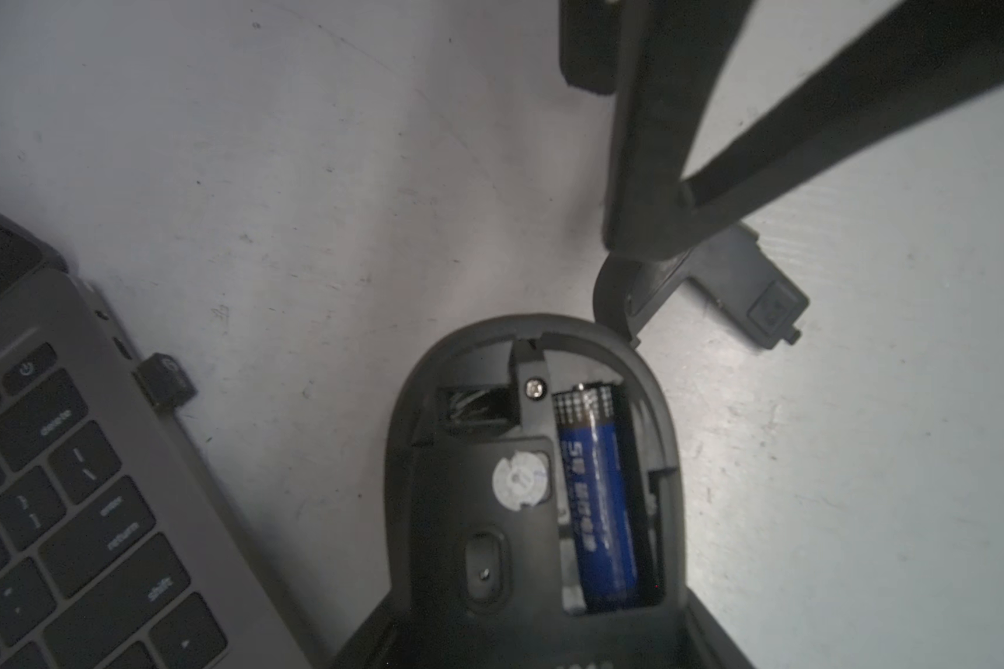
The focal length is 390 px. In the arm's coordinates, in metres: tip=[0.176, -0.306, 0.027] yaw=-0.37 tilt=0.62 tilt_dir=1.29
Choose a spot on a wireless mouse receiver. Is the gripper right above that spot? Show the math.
Wireless mouse receiver: pixel (165, 379)
Spot straight below the gripper: (504, 584)
Error right in the image ≈ -0.101 m
Error up in the image ≈ 0.049 m
Image right, in the arm's axes = (cos(yaw), sin(yaw)) = (cos(-0.37), sin(-0.37)) = (0.932, -0.362)
Image up, in the arm's axes = (-sin(yaw), cos(yaw)) = (0.362, 0.932)
Move = error right * image right + error up * image up = -0.101 * (0.932, -0.362) + 0.049 * (0.362, 0.932) = (-0.076, 0.082) m
Target = tip + move = (0.176, -0.306) + (-0.076, 0.082) = (0.100, -0.224) m
Distance to move = sqrt((-0.076)^2 + 0.082^2) = 0.112 m
Lined up (within 0.02 m)? 0.112 >= 0.02, so no
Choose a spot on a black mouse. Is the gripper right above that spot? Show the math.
Black mouse: pixel (531, 484)
Spot straight below the gripper: (504, 584)
Error right in the image ≈ 0.007 m
Error up in the image ≈ 0.024 m
Image right, in the arm's axes = (cos(yaw), sin(yaw)) = (cos(-0.37), sin(-0.37)) = (0.932, -0.362)
Image up, in the arm's axes = (-sin(yaw), cos(yaw)) = (0.362, 0.932)
Move = error right * image right + error up * image up = 0.007 * (0.932, -0.362) + 0.024 * (0.362, 0.932) = (0.015, 0.020) m
Target = tip + move = (0.176, -0.306) + (0.015, 0.020) = (0.191, -0.286) m
Distance to move = sqrt(0.015^2 + 0.020^2) = 0.025 m
Lined up (within 0.02 m)? 0.025 >= 0.02, so no
